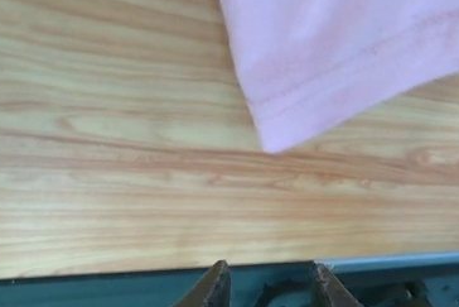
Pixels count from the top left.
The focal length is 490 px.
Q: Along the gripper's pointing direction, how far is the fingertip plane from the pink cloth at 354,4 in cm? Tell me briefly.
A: Estimated 6.9 centimetres.
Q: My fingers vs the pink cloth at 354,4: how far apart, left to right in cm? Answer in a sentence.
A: It comes to 2.7 centimetres to the right.
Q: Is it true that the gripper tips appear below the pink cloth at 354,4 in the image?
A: Yes.
